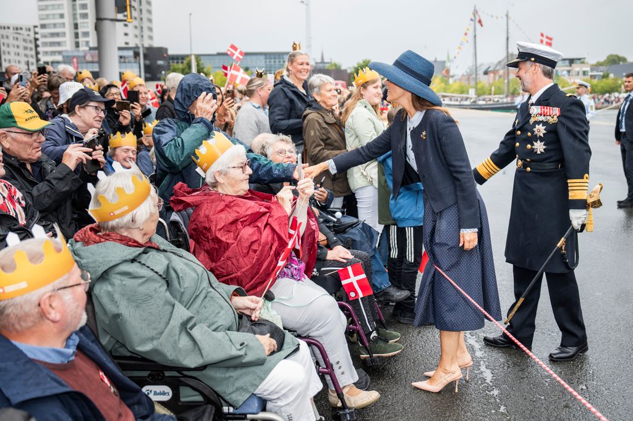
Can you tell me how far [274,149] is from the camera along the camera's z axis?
5004mm

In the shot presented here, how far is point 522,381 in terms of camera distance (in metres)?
4.03

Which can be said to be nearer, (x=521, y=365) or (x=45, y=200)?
(x=45, y=200)

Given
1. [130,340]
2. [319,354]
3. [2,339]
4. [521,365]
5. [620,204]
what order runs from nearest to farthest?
[2,339]
[130,340]
[319,354]
[521,365]
[620,204]

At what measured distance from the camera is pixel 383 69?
12.6 ft

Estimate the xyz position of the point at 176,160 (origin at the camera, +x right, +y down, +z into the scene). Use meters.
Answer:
(-0.98, -0.35, 4.12)

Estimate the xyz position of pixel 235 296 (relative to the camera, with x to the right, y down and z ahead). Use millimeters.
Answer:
(-449, 480, 3275)

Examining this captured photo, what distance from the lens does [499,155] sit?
4.75 m

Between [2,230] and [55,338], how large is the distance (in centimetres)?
98

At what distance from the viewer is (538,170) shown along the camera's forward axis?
434 centimetres

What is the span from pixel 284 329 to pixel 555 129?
2.39 meters

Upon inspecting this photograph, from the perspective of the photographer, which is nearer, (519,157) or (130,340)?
(130,340)

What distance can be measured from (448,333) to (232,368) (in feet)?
5.66

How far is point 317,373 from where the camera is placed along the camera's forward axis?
3328 mm

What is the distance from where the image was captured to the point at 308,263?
406 centimetres

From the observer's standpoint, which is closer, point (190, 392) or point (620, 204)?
point (190, 392)

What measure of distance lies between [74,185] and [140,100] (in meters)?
5.81

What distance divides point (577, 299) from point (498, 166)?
1196 millimetres

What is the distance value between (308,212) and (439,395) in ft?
5.02

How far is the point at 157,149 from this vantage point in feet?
13.8

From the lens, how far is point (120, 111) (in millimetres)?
6391

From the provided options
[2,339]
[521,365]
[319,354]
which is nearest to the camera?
[2,339]

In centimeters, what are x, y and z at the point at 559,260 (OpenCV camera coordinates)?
(177, 37, 430)
